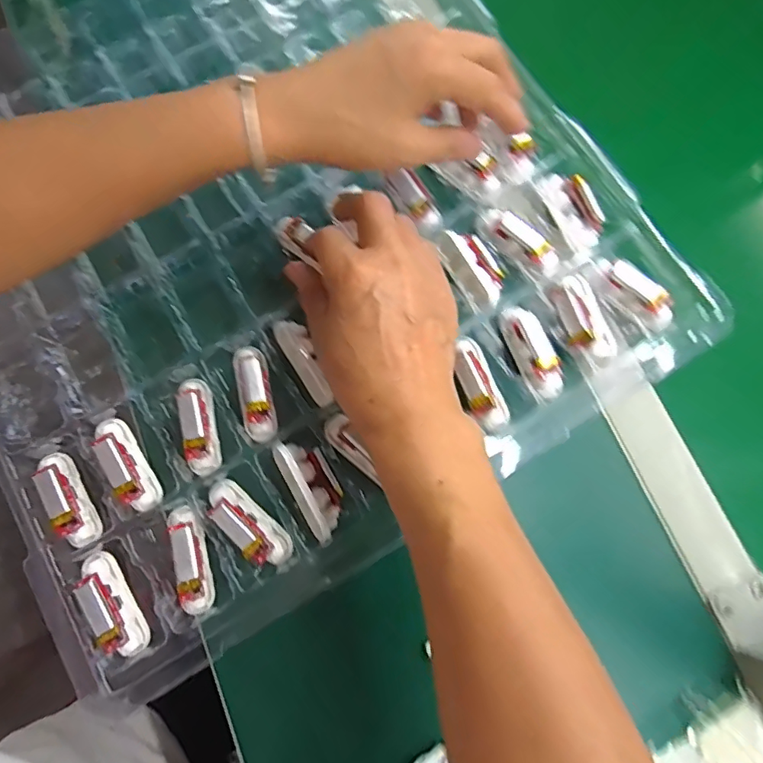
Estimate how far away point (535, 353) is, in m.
0.321
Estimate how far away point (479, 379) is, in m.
0.318
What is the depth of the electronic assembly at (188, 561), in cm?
30.3
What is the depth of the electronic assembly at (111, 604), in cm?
29.6
